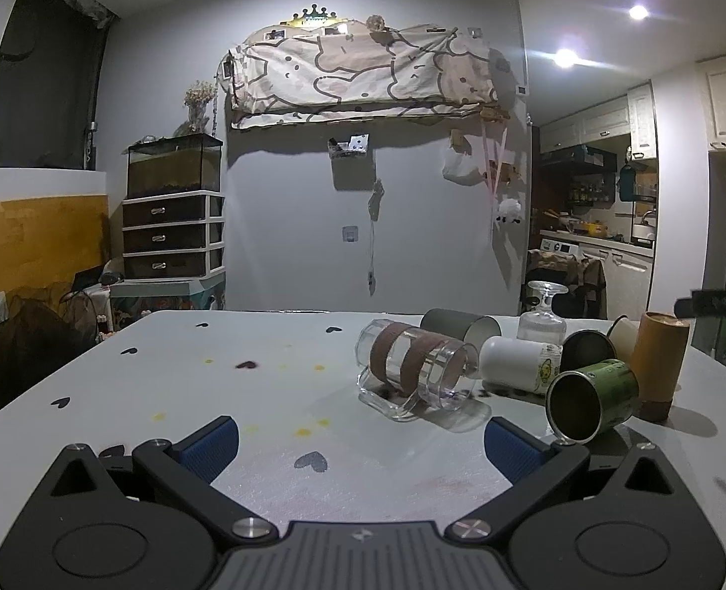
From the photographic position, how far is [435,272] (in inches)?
52.05

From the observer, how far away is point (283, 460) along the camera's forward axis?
0.286 meters

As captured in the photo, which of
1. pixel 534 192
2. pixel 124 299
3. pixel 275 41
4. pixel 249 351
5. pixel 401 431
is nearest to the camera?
pixel 401 431

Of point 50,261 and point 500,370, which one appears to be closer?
point 500,370

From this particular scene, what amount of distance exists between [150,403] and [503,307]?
1.254 m

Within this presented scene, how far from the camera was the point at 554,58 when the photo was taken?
5.220ft

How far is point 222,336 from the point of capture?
58.9 centimetres

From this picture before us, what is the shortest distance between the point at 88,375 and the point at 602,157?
11.021 feet

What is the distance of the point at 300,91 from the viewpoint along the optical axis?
1150 millimetres

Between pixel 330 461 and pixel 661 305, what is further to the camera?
pixel 661 305

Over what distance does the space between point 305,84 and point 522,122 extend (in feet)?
2.598

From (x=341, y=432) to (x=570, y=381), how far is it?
0.233m

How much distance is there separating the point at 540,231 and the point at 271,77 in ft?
9.218

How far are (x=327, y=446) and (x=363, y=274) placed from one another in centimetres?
104.4

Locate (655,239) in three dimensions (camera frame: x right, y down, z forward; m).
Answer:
(1.659, -0.365, 1.623)

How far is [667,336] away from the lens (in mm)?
308

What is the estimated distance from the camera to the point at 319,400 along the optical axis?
0.399m

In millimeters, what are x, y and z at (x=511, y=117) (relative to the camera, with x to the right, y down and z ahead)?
(541, -671, 1189)

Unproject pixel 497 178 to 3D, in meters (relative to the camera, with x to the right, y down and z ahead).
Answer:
(0.476, -0.425, 1.230)

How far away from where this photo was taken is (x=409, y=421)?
358mm

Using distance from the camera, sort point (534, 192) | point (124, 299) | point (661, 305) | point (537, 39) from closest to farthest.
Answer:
point (124, 299) → point (537, 39) → point (661, 305) → point (534, 192)

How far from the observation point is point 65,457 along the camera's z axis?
6.6cm

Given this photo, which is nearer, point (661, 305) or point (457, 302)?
point (457, 302)
